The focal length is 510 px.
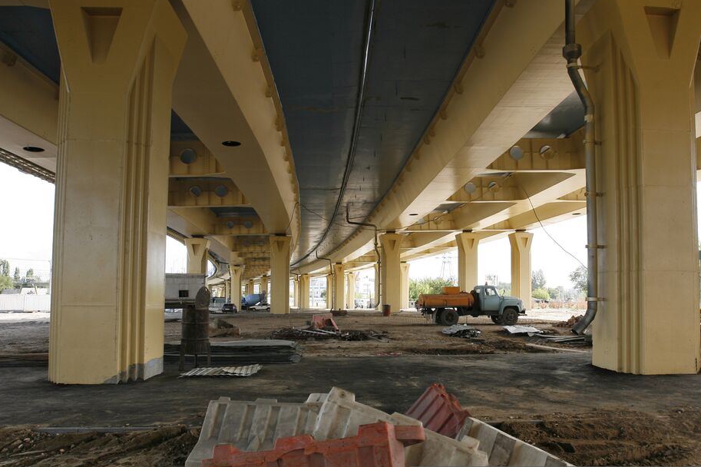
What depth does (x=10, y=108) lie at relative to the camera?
1376 cm

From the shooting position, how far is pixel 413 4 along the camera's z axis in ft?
35.4

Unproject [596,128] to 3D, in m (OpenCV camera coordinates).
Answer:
(4.53, -1.91, 9.30)

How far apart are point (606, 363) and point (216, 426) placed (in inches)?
286

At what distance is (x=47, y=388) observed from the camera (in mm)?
7486

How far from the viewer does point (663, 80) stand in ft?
28.3

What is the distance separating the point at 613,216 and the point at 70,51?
937 cm

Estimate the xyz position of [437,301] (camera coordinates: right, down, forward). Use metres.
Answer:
(4.15, 3.26, 23.79)

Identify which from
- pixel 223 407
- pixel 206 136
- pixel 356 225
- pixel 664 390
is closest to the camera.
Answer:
pixel 223 407

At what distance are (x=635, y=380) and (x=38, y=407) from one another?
8.33m

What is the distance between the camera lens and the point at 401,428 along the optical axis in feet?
7.94

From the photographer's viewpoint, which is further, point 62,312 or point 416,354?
point 416,354

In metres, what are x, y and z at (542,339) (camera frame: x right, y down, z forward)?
(5.89, 3.25, 15.12)

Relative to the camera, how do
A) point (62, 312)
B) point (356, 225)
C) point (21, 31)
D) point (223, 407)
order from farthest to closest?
point (356, 225) > point (21, 31) > point (62, 312) > point (223, 407)

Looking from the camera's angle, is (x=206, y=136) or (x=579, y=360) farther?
(x=206, y=136)

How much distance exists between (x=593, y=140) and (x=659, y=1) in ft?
7.73

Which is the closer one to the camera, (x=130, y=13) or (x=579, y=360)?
(x=130, y=13)

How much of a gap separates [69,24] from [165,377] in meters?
5.81

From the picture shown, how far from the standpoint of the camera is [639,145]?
27.9 ft

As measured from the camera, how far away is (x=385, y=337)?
16.7 meters

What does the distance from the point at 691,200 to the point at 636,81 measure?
2228 millimetres

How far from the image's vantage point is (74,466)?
4.01m

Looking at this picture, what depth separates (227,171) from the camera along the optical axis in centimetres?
1907
